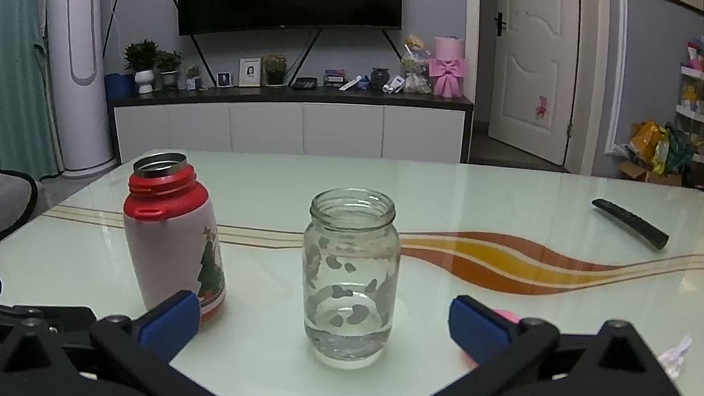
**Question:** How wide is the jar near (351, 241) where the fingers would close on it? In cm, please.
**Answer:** 6.0 cm

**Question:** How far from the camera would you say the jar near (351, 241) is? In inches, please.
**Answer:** 9.0 in

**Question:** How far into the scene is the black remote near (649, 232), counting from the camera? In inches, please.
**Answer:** 15.4 in

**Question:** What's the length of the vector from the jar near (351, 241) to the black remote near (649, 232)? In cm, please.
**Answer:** 46.0 cm

